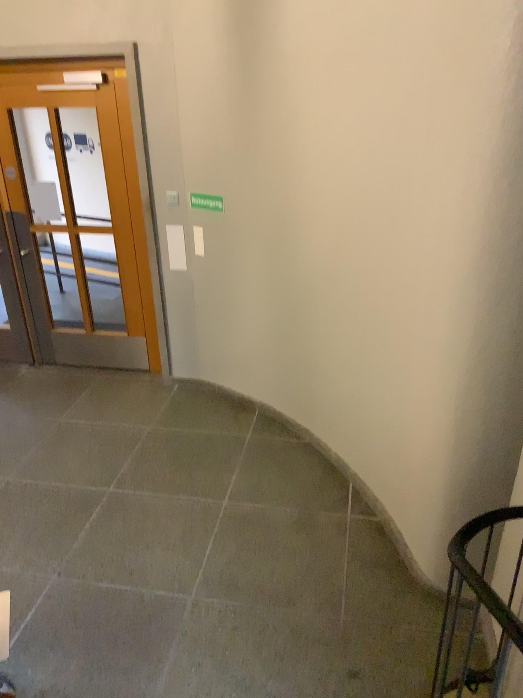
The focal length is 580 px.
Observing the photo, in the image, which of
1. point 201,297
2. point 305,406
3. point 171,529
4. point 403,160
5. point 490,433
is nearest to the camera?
point 490,433

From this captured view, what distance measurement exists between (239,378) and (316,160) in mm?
1819

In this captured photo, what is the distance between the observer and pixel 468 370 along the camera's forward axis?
2.29 m

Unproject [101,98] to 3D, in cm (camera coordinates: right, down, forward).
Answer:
(-111, -169, 401)

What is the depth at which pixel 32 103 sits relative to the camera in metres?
4.14

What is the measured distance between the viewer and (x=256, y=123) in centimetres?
347

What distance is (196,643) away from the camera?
2.58 metres

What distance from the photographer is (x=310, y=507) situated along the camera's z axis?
11.0ft

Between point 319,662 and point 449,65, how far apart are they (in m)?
2.44

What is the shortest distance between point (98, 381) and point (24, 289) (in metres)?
0.96

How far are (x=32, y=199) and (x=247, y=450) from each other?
8.37 ft

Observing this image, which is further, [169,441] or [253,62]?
[169,441]

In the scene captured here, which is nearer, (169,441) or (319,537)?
(319,537)

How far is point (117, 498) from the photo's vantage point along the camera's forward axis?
3.46m

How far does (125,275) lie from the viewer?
4.51 meters

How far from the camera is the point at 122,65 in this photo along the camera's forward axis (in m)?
3.79

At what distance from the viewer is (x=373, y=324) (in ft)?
9.86

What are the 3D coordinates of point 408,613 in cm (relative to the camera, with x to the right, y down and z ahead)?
(69, 126, 268)

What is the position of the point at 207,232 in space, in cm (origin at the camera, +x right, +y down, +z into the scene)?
(-38, -77, 407)

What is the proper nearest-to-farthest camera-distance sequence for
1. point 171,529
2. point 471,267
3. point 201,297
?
point 471,267 < point 171,529 < point 201,297

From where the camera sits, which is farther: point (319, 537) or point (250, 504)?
point (250, 504)

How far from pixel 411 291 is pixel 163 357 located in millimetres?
2577

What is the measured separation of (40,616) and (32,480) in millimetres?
1082
